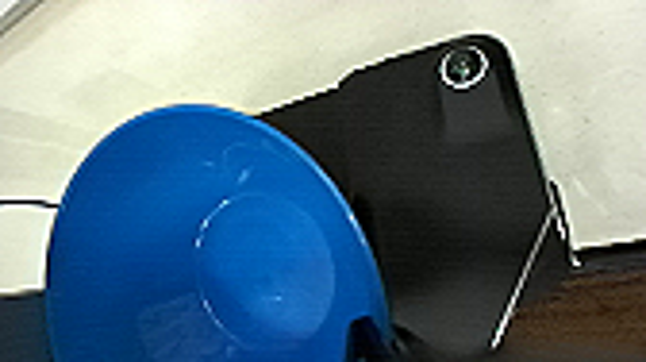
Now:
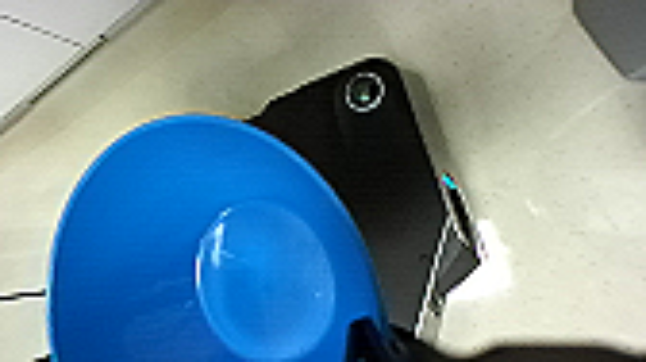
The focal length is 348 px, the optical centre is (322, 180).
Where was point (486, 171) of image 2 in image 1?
[571, 183]
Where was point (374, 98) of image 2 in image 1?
[474, 75]
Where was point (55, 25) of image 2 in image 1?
out of view
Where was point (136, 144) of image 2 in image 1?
moved
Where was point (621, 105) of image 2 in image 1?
out of view
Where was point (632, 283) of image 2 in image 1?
out of view
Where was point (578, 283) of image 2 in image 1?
out of view
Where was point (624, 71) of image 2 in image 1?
out of view
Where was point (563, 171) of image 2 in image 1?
out of view
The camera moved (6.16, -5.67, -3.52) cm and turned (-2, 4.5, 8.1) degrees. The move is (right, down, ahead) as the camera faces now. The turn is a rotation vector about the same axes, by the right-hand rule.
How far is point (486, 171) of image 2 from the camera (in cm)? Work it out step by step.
In image 1: (571, 183)
Lens distortion: small
Without the rotation = (571, 183) rotated by (2, -4.5, -8.1) degrees = (530, 139)
Disparity in x = 530 - 486 = 44 px
Pixels from centre = 530 - 322 = 208 px
Depth = (focal length * move right - pixels from centre * move ahead) / disparity = (348 * 6.16 - 208 * (-3.52)) / 44 = (2143.68 - (-732.16)) / 44 = 2875.84 / 44 = 65.4 cm
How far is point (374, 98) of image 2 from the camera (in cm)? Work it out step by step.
In image 1: (474, 75)
Lens distortion: small
Without the rotation = (474, 75) rotated by (2, -4.5, -8.1) degrees = (428, 47)
Disparity in x = 428 - 374 = 54 px
Pixels from centre = 428 - 322 = 106 px
Depth = (focal length * move right - pixels from centre * move ahead) / disparity = (348 * 6.16 - 106 * (-3.52)) / 54 = (2143.68 - (-373.12)) / 54 = 2516.8 / 54 = 46.6 cm
